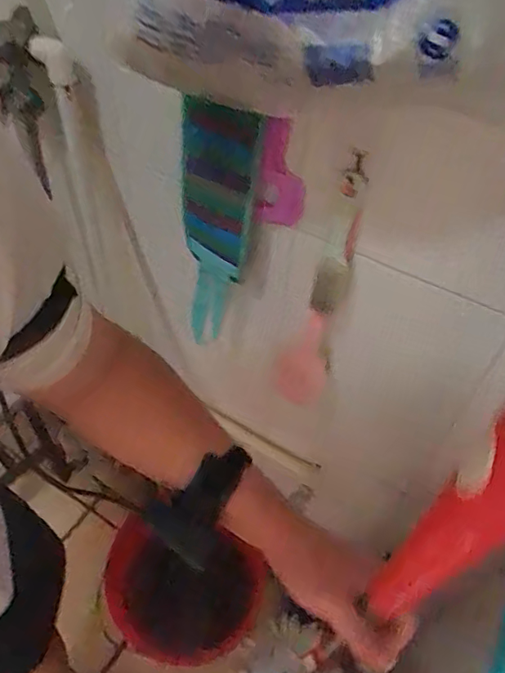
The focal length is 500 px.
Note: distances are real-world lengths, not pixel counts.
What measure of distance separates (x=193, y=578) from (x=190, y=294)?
27.86 inches

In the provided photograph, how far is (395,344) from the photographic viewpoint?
0.61 m

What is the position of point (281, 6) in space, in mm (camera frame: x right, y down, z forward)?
(16, -179, 273)

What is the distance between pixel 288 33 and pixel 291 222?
295 millimetres

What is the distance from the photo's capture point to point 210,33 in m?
0.31

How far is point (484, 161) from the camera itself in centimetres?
40.6

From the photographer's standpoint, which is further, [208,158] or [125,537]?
[125,537]

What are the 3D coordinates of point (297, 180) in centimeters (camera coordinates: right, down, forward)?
(4.7, -16.3, 52.6)

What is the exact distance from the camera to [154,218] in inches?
25.70

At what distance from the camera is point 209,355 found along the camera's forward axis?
81.0 cm

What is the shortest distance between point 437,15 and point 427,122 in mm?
127

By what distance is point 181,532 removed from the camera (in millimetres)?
1151

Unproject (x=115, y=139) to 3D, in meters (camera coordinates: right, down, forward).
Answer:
(-0.164, -0.236, 0.601)

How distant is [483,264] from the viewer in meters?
0.49

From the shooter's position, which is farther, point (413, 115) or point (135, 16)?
point (413, 115)

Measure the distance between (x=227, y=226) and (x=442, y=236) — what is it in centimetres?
23.6

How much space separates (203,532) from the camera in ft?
3.76

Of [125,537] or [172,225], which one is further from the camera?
[125,537]

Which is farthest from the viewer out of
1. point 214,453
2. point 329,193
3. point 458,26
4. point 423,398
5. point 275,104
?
point 423,398

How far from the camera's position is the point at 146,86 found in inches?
19.82

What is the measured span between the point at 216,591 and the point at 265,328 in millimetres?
676

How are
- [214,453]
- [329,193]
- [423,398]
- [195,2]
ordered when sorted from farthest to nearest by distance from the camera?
[423,398] > [329,193] > [214,453] > [195,2]

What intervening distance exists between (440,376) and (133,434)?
0.38 metres
